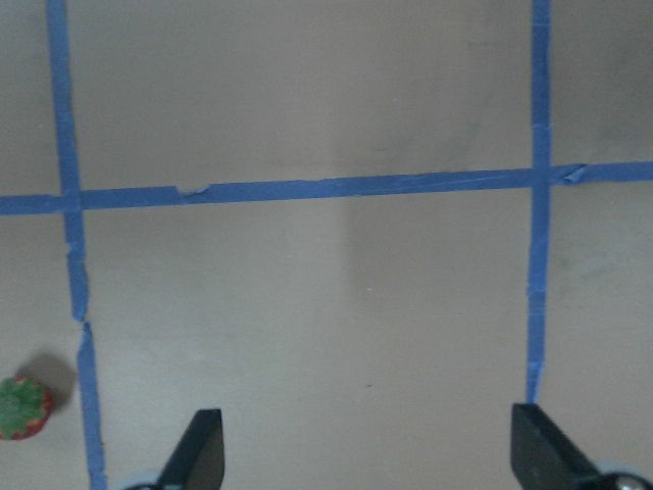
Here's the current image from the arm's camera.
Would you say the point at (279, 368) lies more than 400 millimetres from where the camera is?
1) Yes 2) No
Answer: 2
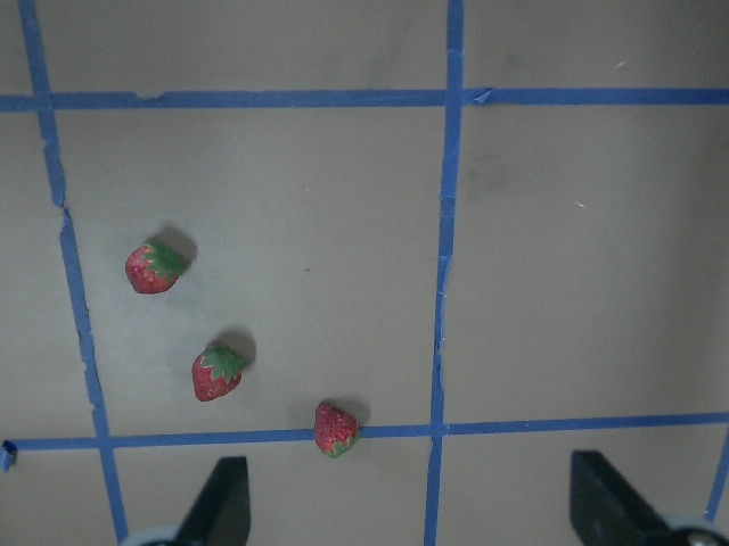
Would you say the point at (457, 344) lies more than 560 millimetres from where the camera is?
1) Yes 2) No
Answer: 2
